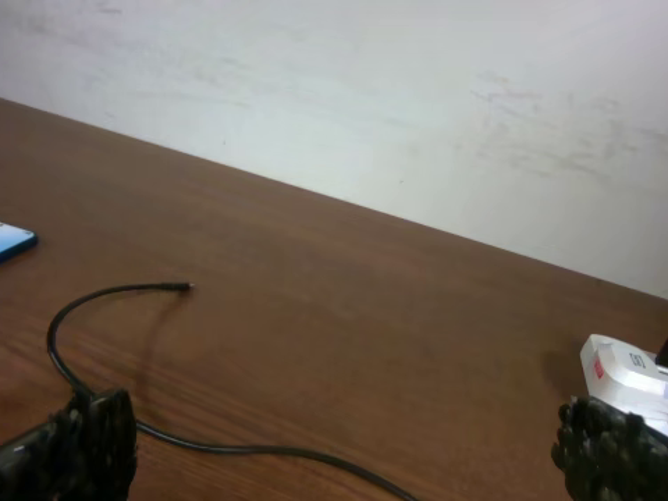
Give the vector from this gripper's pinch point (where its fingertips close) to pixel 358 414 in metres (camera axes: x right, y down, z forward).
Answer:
(0.013, 0.081, 0.225)

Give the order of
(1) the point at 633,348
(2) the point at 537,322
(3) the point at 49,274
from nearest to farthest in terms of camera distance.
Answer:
1. (1) the point at 633,348
2. (3) the point at 49,274
3. (2) the point at 537,322

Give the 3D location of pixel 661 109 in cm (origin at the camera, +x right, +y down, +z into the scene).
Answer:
(37.4, -16.1, 49.3)

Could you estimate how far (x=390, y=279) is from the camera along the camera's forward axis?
0.489m

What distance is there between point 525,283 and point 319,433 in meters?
0.350

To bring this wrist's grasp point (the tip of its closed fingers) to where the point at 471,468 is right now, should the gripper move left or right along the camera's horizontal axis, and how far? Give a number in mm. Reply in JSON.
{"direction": "right", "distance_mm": 87}

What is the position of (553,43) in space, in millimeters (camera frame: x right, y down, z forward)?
(250, -236, 499)

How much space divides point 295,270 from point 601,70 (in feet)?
1.351

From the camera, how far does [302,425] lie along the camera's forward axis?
0.994ft

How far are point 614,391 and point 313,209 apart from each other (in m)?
0.401

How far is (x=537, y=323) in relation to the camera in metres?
0.466

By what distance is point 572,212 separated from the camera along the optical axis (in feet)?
1.861

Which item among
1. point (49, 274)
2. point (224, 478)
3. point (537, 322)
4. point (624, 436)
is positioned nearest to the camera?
point (624, 436)

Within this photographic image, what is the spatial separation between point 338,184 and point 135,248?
0.295 metres

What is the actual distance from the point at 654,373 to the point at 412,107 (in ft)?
1.296

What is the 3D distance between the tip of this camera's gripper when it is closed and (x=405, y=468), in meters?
0.223

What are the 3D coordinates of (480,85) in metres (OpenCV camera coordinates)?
(0.179, -0.200, 0.538)

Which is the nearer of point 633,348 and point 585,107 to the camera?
point 633,348

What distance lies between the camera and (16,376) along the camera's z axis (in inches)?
11.72

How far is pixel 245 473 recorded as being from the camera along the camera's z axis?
0.266 metres

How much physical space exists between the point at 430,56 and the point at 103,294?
17.36 inches

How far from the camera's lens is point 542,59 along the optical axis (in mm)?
508

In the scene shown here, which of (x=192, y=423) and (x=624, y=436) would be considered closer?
(x=624, y=436)

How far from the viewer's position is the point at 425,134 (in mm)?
581

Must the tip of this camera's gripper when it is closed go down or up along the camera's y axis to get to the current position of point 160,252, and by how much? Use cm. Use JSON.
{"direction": "up", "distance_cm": 3.3}

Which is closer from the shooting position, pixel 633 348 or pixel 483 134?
pixel 633 348

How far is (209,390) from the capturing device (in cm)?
31.5
